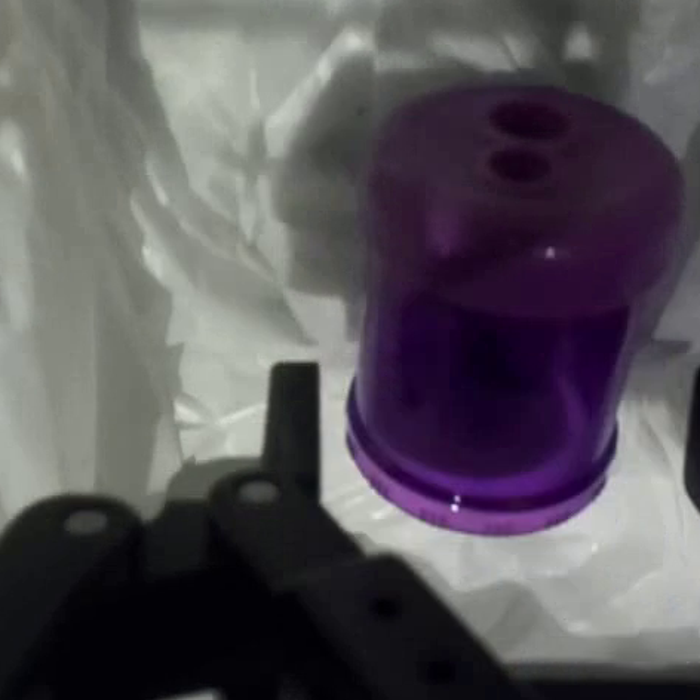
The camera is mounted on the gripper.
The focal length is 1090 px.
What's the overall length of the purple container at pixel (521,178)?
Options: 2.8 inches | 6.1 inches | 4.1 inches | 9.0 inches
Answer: 2.8 inches
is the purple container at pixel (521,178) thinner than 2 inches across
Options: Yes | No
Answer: Yes
